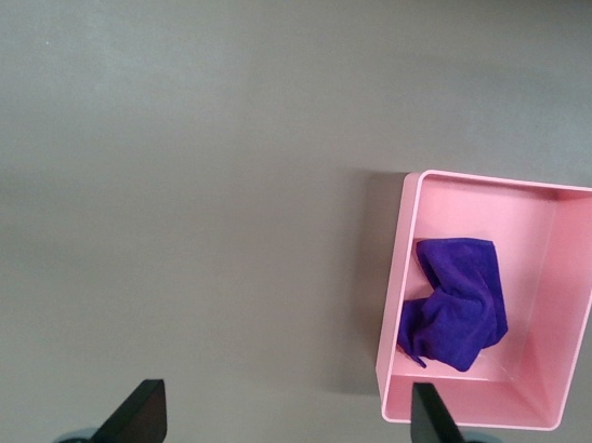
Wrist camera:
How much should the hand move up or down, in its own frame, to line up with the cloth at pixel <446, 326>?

The up/down move of the end effector in its own frame that lines it up with the cloth at pixel <446, 326> is 4.1 in down.

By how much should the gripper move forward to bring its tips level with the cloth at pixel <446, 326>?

The forward distance from the fingertips along the tool axis to the cloth at pixel <446, 326> is 15.3 in.

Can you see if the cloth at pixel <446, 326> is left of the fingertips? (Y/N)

N

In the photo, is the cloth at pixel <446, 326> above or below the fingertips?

The cloth at pixel <446, 326> appears above the fingertips in the photo.

